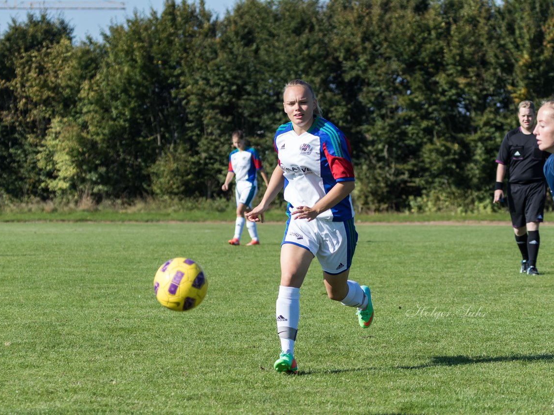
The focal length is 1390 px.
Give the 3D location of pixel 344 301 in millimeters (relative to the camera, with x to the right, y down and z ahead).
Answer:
(566, 788, 11644)

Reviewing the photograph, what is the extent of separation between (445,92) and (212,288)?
4329cm

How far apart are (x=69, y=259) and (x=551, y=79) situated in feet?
122

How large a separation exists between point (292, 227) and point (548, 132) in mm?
2771

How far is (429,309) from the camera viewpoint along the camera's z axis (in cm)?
1477

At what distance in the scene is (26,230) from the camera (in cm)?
4201

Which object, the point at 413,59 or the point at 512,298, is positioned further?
the point at 413,59

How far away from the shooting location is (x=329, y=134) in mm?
10294

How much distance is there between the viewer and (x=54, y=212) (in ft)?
202

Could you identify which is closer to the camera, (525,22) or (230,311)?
(230,311)

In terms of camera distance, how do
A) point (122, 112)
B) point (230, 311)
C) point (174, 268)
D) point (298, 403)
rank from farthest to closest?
point (122, 112) > point (230, 311) > point (174, 268) > point (298, 403)

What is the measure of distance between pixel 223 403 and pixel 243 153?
23.0 m

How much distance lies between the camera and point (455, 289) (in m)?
17.7

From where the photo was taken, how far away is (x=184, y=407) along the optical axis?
799 centimetres

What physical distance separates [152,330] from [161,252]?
15.1 m

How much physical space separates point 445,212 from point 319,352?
4928 centimetres

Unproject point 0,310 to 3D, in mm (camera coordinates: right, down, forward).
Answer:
(-2865, 1065, 14427)

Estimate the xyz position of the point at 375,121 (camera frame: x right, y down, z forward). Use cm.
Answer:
(446, -390, 6280)

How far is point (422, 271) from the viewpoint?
21.3 m

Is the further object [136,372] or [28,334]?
[28,334]

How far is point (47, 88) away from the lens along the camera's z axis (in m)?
72.7

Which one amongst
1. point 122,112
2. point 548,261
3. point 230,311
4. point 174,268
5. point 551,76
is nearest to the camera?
point 174,268

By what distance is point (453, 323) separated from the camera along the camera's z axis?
43.8 feet
